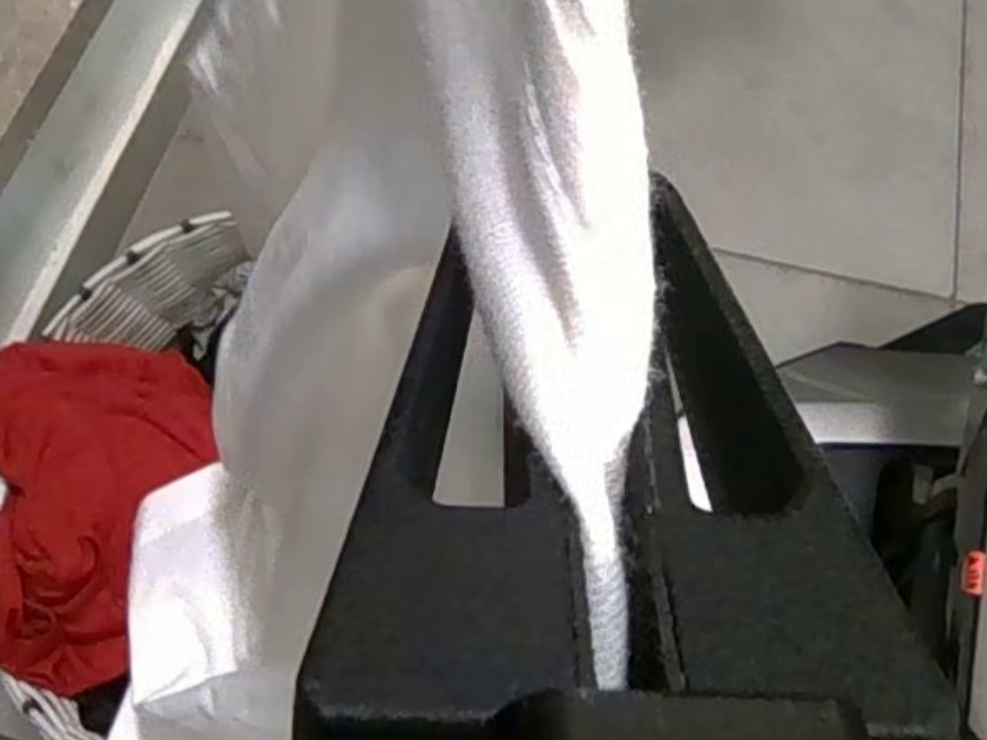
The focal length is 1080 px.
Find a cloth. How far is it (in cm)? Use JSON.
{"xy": [82, 411], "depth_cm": 64.7}
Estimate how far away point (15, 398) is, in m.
0.650
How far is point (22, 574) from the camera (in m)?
0.631
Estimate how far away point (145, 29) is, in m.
1.073
